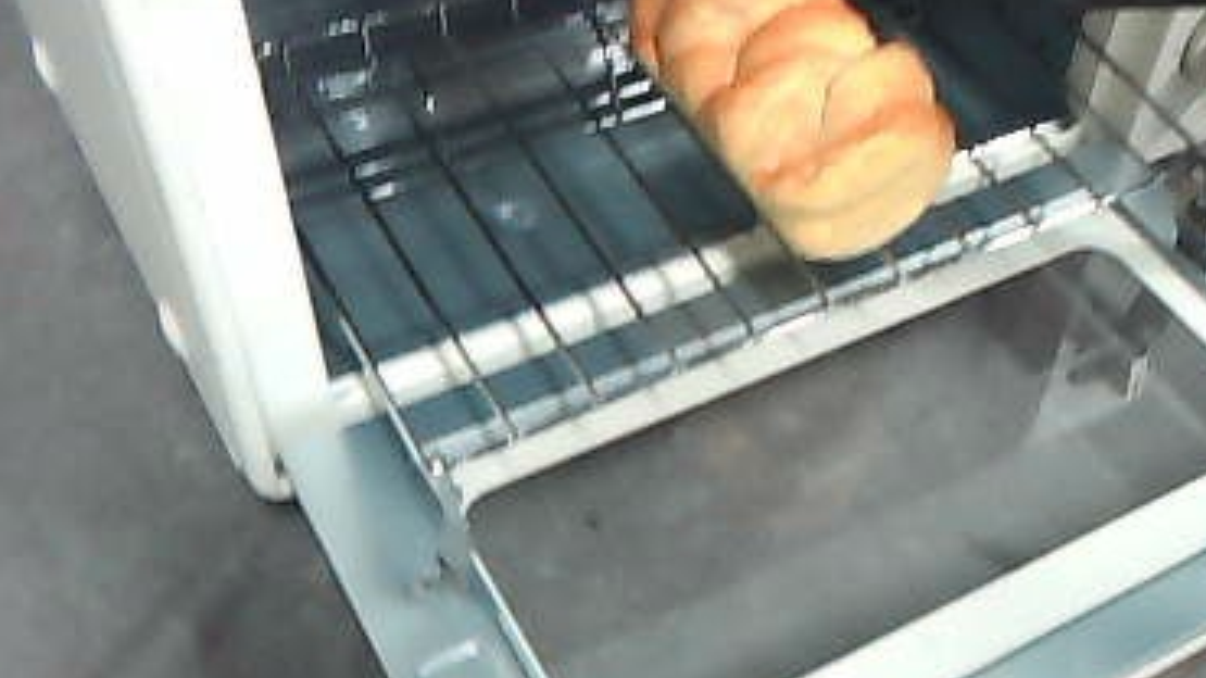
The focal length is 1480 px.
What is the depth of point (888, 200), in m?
0.417
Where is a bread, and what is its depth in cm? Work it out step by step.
Position in the image: (826, 122)
Edge pixels: (715, 148), (870, 24)
Size in pixels = sqrt((870 - 715)**2 + (148 - 24)**2) = 198 px
Actual size ~ 5.8 cm
Distance from the camera = focal length * actual size / size in pixels = 1480 * 5.8 / 198 = 43.4 cm
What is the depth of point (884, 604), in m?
0.420
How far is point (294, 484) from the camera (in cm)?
38.3
